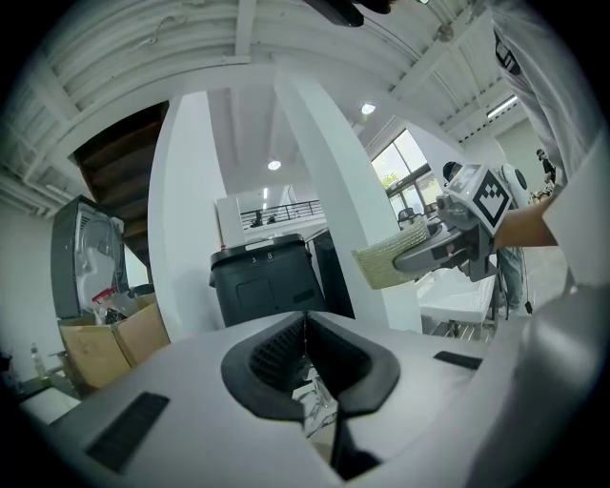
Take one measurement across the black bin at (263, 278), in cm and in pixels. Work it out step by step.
Physical span ≈ 53.1 cm
Edges: (216, 289), (313, 271)
Apparent span = √((313 − 216)² + (289 − 271)²) = 99 px
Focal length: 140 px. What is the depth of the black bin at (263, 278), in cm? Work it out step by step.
Depth = focal length × physical span / apparent span = 140 × 53.1 / 99 = 75.1 cm
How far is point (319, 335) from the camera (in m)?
0.09
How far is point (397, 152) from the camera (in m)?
5.11
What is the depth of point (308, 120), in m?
0.65
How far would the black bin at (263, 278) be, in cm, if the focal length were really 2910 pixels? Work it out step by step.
Depth = focal length × physical span / apparent span = 2910 × 53.1 / 99 = 1560.8 cm
